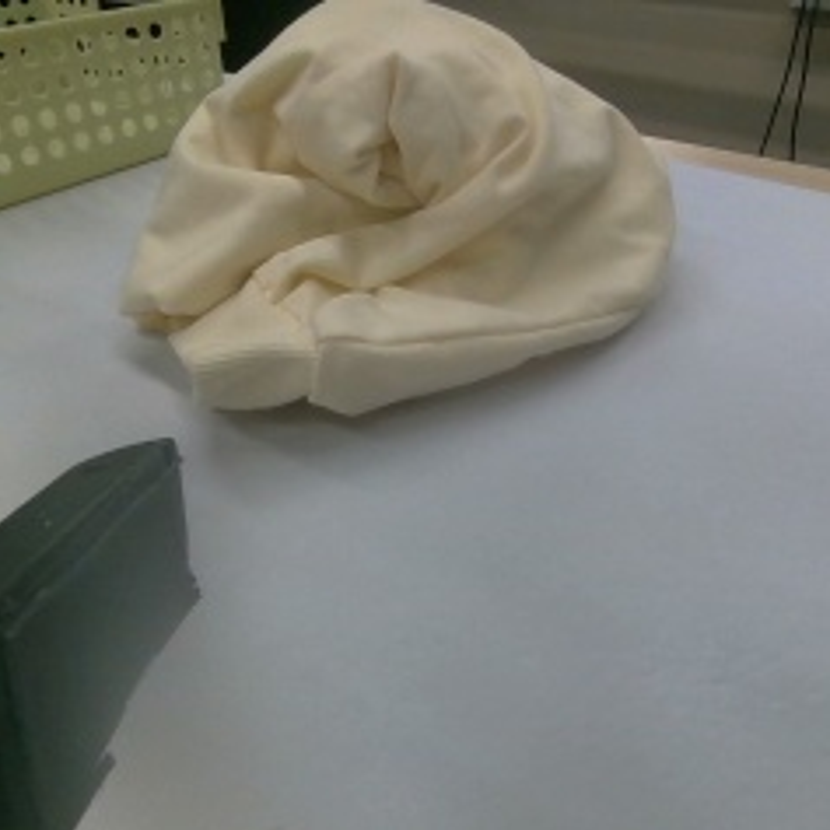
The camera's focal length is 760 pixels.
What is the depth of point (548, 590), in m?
0.190
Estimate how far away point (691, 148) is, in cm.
51.0
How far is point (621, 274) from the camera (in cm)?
27.4
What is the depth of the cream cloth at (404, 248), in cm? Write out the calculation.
Actual size ≈ 13.8 cm
Endpoints: (247, 69), (507, 366)
Size in the image = √((507 - 247)² + (366 - 69)²) = 395 px
Depth = focal length · actual size / size in the image = 760 · 13.8 / 395 = 26.6 cm
